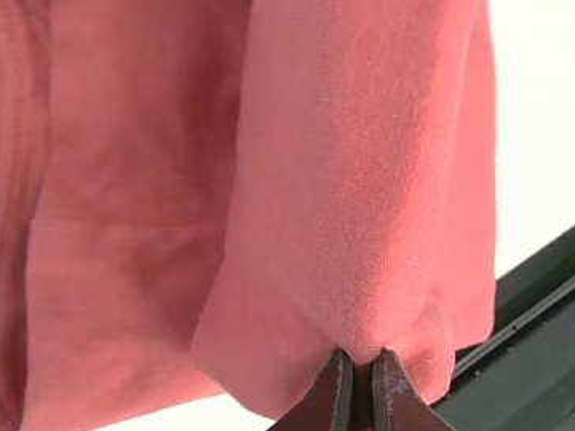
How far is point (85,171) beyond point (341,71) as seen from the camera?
11.3 centimeters
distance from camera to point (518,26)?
32.4 centimeters
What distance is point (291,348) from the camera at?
15.4 centimeters
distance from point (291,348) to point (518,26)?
24.5 centimeters
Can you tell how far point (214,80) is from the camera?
26.7 centimeters
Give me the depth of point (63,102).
24.7 centimeters
